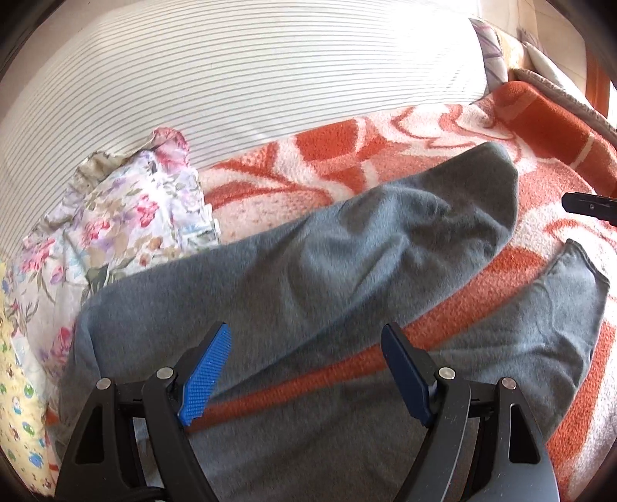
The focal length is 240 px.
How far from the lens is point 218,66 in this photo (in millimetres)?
225

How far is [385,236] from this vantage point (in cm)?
24.0

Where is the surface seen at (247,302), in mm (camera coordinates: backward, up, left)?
(-226, -41, 57)

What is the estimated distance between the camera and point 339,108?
1.125 ft

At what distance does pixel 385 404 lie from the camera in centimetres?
16.2

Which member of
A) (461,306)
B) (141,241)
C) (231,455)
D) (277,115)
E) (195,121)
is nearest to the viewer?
(231,455)

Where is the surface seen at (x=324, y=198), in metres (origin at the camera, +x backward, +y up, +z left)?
(-0.317, 0.086, -0.026)

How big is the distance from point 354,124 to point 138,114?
0.338 meters

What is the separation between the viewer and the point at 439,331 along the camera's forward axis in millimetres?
189

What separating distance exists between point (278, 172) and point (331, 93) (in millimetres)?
163

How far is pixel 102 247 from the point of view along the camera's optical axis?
20.8 centimetres

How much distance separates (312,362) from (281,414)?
0.179 ft

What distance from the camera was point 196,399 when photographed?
68 mm

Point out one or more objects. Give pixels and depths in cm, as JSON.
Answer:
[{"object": "striped white pillow", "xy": [231, 77], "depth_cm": 24.5}]

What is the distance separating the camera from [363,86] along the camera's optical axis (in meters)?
0.327

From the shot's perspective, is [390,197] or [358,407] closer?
[358,407]

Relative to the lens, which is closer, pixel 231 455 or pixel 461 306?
pixel 231 455

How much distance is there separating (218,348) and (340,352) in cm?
13.2
